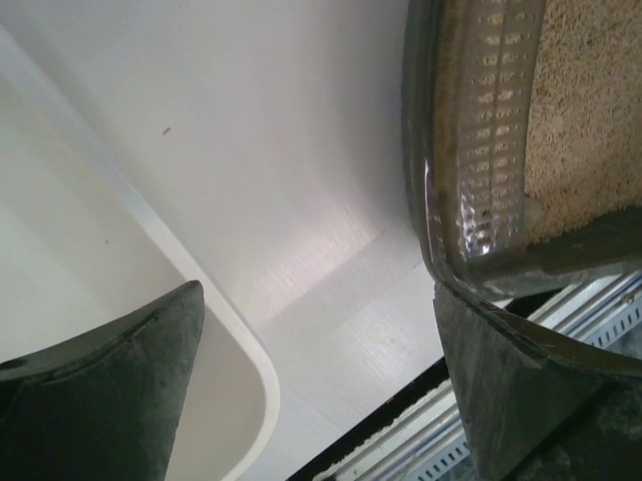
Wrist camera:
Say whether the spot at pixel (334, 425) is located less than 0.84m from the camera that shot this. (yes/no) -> Yes.
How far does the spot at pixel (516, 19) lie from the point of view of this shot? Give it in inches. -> Maybe 8.3in.
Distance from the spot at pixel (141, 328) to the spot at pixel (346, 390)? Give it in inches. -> Close to 11.9in.
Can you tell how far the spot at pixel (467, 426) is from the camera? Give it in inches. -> Roughly 4.6in from the viewpoint.
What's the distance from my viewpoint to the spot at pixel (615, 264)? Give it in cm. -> Looks like 30.7cm.
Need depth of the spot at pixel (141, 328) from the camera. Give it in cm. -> Looks like 10.0cm.
